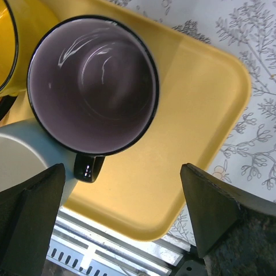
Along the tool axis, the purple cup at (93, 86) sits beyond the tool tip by 8.9 centimetres.
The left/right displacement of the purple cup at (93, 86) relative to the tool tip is 2.7 centimetres to the left.
